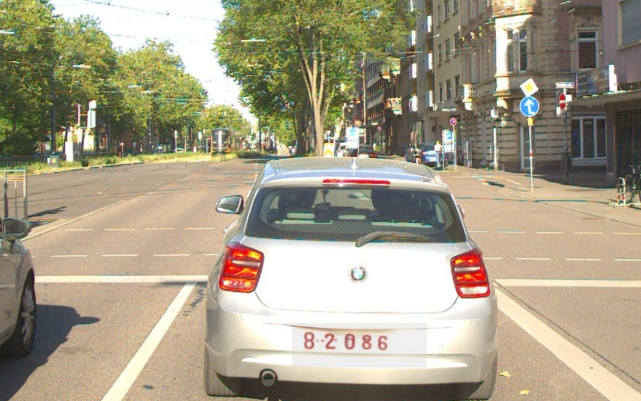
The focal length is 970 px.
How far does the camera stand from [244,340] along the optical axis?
528cm

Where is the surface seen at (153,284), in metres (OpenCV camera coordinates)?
(-1.78, 0.85, 10.43)

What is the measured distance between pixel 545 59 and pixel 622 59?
1609 centimetres

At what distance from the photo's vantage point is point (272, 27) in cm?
6240

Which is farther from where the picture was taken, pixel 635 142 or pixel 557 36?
pixel 557 36

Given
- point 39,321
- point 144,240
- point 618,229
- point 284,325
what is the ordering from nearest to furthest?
point 284,325, point 39,321, point 144,240, point 618,229

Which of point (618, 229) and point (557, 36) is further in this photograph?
point (557, 36)

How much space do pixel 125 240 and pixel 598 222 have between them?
9660mm

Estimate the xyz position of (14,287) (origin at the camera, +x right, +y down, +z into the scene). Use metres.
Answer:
(-1.99, 0.53, 6.33)

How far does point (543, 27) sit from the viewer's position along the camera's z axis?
49126mm

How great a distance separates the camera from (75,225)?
18.0 metres

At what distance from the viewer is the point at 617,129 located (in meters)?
34.2

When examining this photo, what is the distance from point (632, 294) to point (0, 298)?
674 cm

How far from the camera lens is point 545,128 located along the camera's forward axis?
49.4 m

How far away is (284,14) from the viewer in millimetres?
62446

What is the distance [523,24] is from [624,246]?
117 feet

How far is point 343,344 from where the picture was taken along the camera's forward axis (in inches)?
214

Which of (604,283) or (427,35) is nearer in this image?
(604,283)

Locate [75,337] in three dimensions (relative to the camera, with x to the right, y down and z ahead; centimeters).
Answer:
(-191, 102, 764)

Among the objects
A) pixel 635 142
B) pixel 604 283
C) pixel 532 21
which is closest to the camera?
pixel 604 283

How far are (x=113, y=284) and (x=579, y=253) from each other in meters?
6.86

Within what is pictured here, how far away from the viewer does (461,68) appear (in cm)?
6360

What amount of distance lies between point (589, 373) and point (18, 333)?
3935 millimetres
